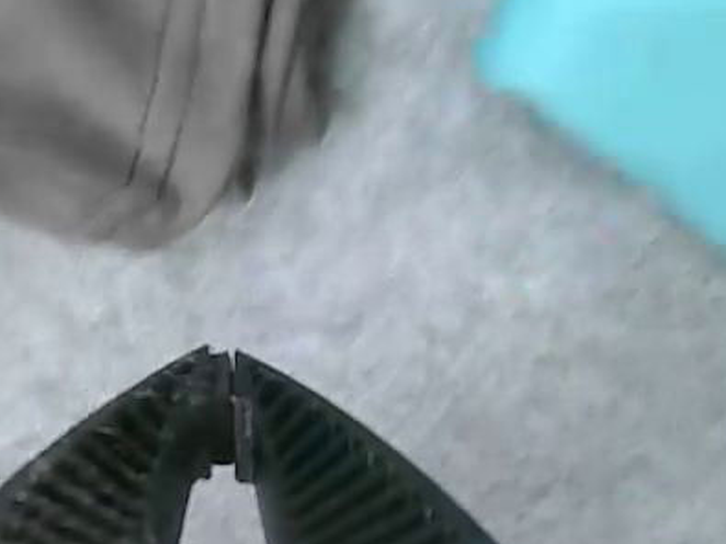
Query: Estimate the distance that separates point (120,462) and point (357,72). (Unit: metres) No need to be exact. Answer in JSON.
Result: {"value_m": 0.10}
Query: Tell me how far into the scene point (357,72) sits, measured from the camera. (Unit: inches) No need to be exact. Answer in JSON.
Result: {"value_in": 7}
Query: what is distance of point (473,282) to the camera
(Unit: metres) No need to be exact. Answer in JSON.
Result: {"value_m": 0.20}
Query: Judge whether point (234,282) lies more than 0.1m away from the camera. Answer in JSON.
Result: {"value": true}
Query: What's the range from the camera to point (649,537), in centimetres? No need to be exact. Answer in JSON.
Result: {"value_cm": 24}
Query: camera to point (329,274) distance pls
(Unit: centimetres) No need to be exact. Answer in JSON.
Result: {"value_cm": 19}
